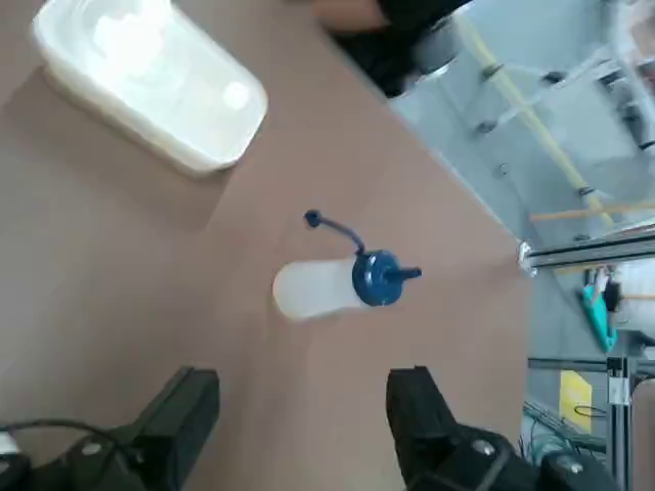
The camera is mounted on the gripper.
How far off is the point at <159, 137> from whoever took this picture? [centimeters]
About 38 cm.
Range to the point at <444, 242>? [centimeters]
About 71 cm.
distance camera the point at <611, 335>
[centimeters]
About 289 cm.
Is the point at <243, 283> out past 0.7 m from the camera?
No.
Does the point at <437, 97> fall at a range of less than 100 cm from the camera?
No.
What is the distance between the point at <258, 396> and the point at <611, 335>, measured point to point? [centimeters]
About 328 cm.
